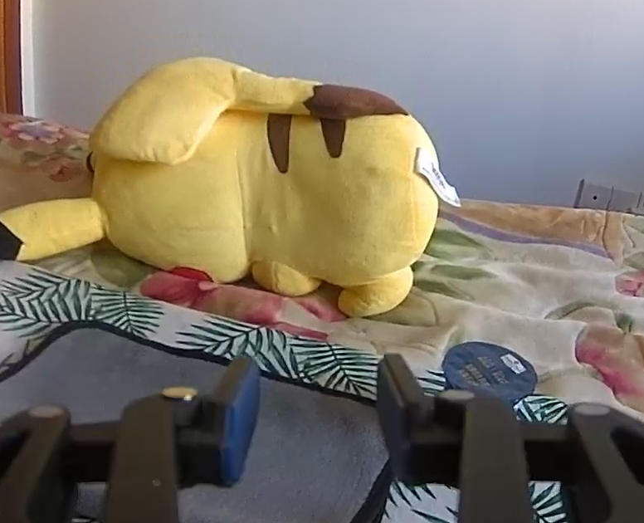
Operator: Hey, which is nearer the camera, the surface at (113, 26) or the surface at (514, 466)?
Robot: The surface at (514, 466).
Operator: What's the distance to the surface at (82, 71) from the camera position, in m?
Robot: 1.791 m.
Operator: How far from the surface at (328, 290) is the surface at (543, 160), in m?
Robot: 1.069 m.
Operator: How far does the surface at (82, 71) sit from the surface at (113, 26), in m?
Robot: 0.196 m.
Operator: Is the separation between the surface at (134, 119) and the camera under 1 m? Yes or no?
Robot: Yes.
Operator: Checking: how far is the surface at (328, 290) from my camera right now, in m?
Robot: 0.673 m.
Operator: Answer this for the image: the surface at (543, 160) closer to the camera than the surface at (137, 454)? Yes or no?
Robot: No.
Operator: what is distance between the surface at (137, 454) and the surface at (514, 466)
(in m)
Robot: 0.049 m.
